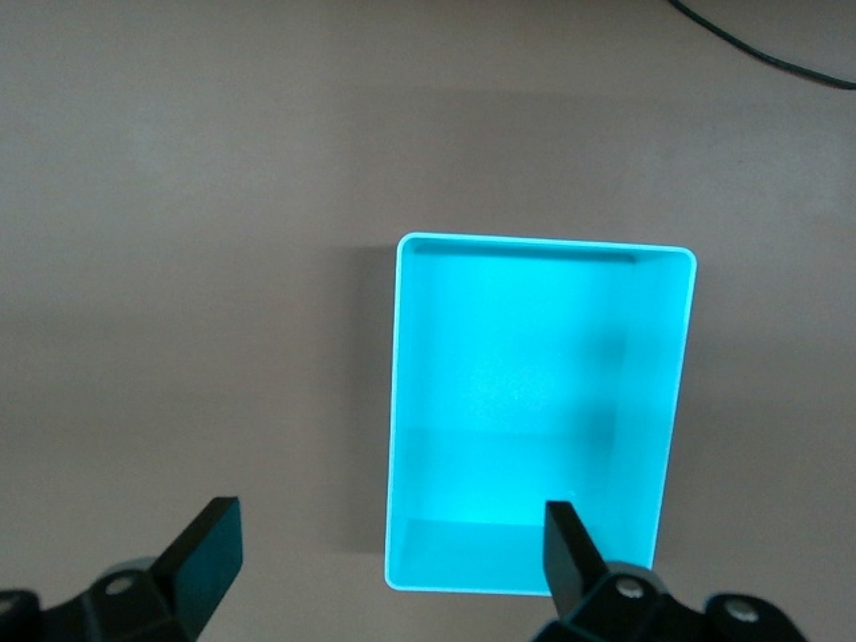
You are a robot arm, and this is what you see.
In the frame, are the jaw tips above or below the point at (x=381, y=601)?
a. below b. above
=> b
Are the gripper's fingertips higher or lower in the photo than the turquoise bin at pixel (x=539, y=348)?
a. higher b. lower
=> b
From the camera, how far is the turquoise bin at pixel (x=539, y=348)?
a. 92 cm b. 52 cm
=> b
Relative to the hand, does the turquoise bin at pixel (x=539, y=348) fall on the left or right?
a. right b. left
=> a
